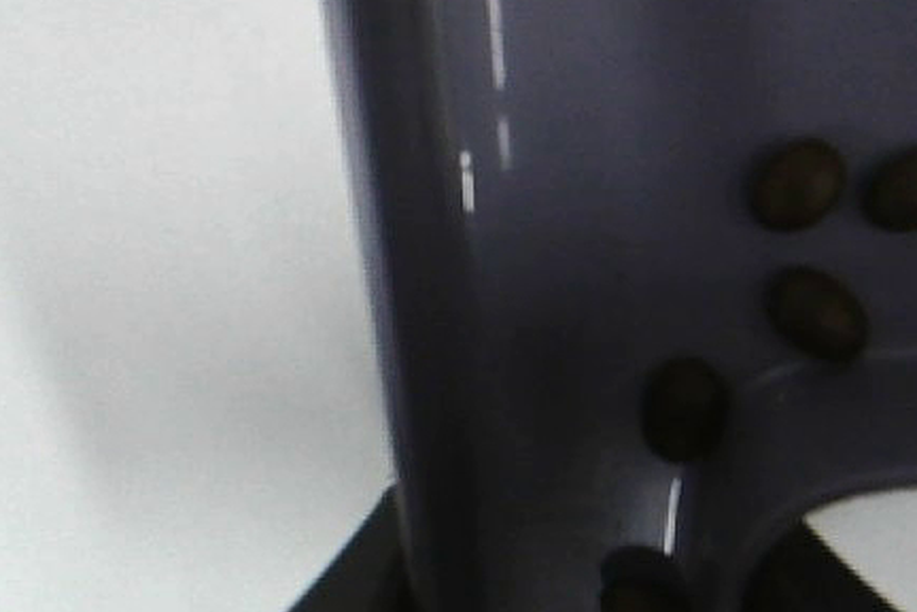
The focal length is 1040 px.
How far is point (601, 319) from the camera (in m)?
0.122
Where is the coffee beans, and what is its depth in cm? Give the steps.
Pixel: (809, 188)
Endpoints: (749, 208), (842, 161)
Apparent span = √((842 - 749)² + (208 - 161)²) = 104 px
True span ≈ 1.1 cm
Distance from the camera = focal length · true span / apparent span = 1040 · 1.1 / 104 = 11.0 cm
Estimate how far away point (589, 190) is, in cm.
11.8
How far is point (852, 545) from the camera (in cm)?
13.1
